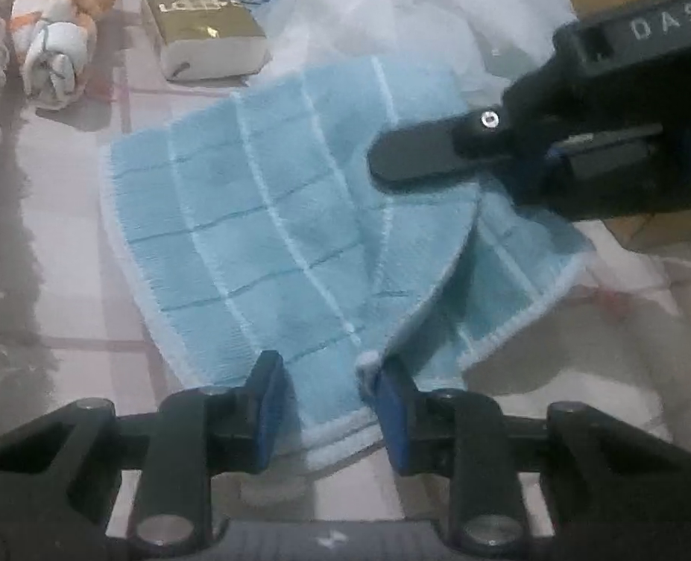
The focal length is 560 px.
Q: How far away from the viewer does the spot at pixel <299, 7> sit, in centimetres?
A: About 27.7 cm.
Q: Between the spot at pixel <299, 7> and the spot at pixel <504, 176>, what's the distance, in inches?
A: About 6.9 in.
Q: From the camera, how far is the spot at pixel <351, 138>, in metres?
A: About 0.185 m.
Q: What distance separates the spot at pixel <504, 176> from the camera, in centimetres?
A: About 17.0 cm.
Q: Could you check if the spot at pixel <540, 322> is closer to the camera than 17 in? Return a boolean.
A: True
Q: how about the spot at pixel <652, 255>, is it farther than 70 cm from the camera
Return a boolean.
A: False
